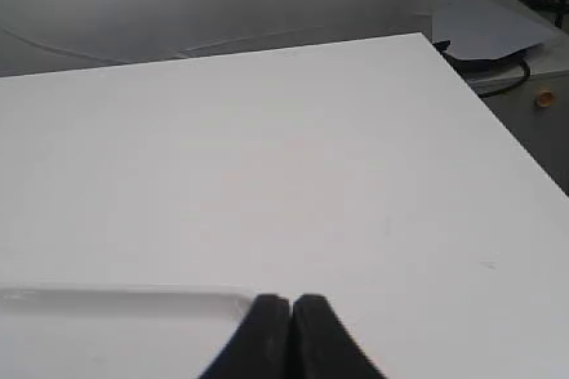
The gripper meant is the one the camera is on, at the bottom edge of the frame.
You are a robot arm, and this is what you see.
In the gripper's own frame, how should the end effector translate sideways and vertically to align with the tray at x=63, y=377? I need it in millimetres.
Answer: left 114 millimetres, then down 134 millimetres
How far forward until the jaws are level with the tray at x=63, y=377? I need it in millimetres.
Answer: roughly 184 millimetres
